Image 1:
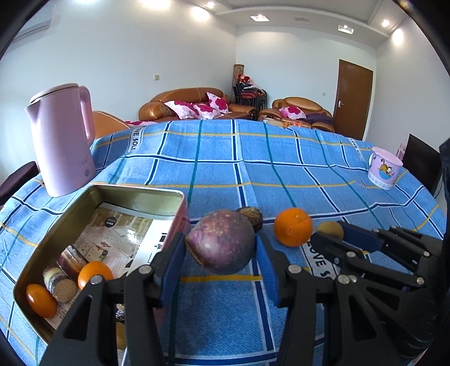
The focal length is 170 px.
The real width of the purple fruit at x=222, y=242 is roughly 0.04 m.
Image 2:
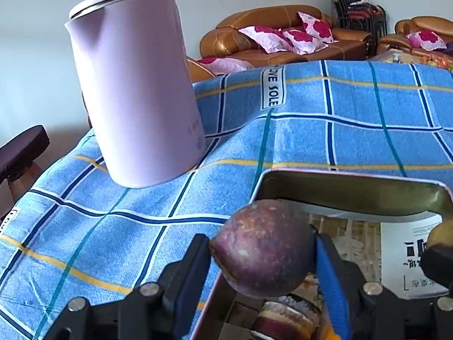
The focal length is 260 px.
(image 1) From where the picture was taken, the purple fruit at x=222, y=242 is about 0.10 m away.
